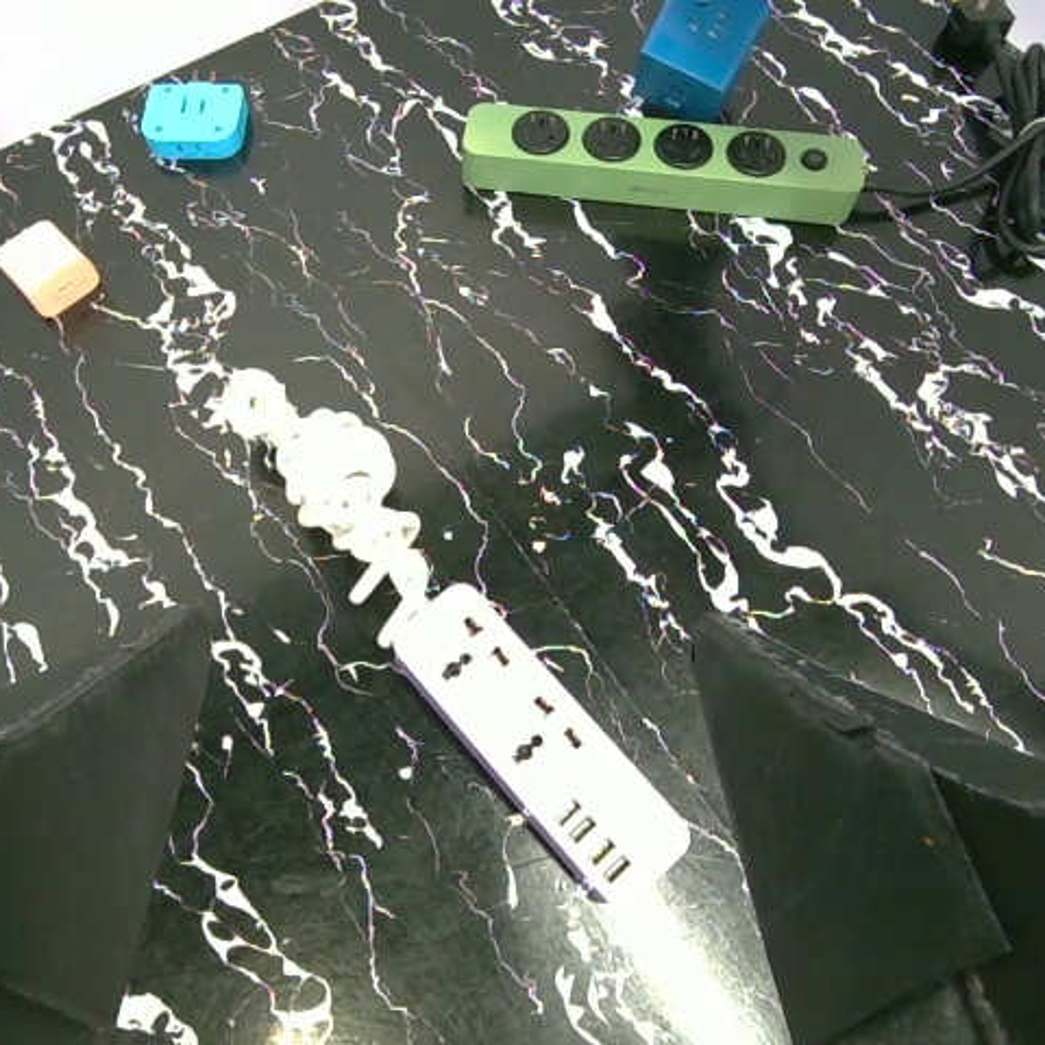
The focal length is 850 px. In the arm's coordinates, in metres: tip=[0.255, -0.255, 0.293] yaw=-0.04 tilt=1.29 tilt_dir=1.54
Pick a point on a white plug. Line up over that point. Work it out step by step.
White plug: pixel (578, 789)
Where the gripper would land: (463, 815)
Gap right in the picture: about 0.052 m
Gap up in the picture: about 0.008 m
Picture right, in the arm's axes = (cos(yaw), sin(yaw)) = (cos(-0.04), sin(-0.04)) = (0.999, -0.040)
Picture up, in the arm's axes = (-sin(yaw), cos(yaw)) = (0.040, 0.999)
Move = gap right * picture right + gap up * picture up = 0.052 * (0.999, -0.040) + 0.008 * (0.040, 0.999) = (0.052, 0.006) m
Target = tip + move = (0.255, -0.255) + (0.052, 0.006) = (0.307, -0.249) m
Distance to move = sqrt(0.052^2 + 0.006^2) = 0.052 m
Lined up before the move (within 0.02 m)? 0.052 >= 0.02, so no
